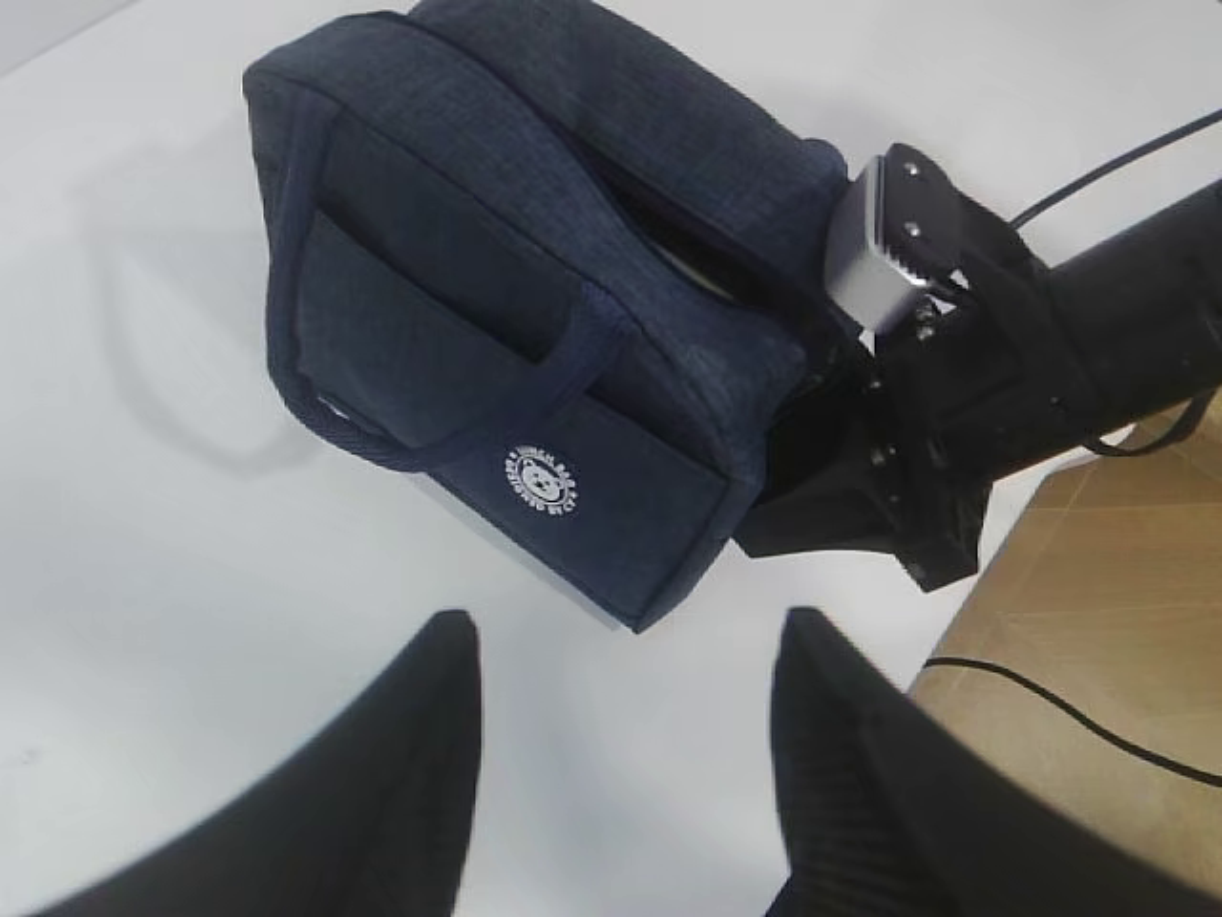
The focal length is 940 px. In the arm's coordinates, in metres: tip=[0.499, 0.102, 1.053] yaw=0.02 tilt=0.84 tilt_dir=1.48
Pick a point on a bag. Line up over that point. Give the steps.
Bag: at (489, 172)
Spot straight below the gripper: (526, 842)
Error right in the image ≈ -0.028 m
Error up in the image ≈ 0.152 m
Image right, in the arm's axes = (cos(yaw), sin(yaw)) = (cos(0.02), sin(0.02)) = (1.000, 0.020)
Image up, in the arm's axes = (-sin(yaw), cos(yaw)) = (-0.020, 1.000)
Move = error right · image right + error up · image up = -0.028 · (1.000, 0.020) + 0.152 · (-0.020, 1.000) = (-0.031, 0.151) m
Target = tip + move = (0.499, 0.102) + (-0.031, 0.151) = (0.468, 0.253) m
Distance to move = √((-0.031)² + 0.151²) = 0.154 m
Lined up already (within 0.02 m)? 0.154 ≥ 0.02, so no
